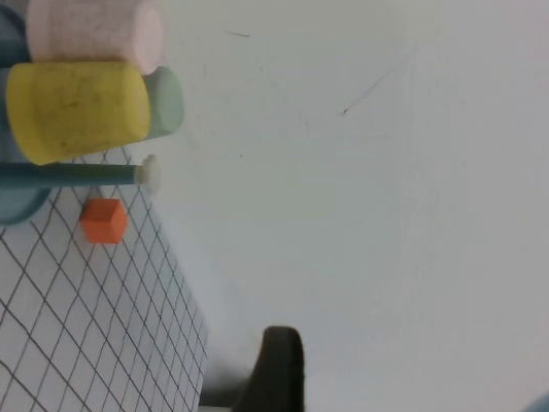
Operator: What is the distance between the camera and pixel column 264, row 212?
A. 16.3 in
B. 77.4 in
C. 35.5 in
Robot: C.
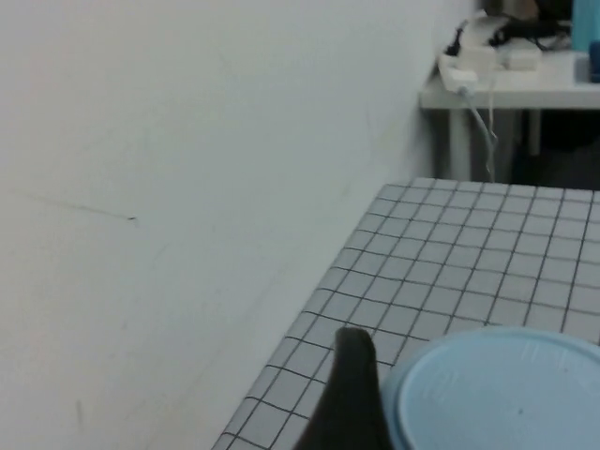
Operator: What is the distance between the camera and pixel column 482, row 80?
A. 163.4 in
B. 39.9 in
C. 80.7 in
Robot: B.
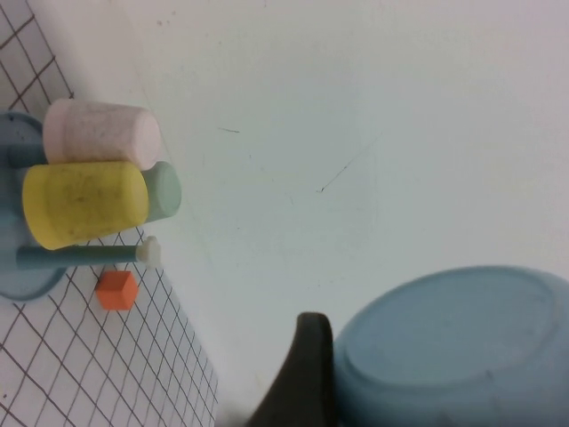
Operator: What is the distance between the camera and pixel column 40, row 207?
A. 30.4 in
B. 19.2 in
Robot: B.
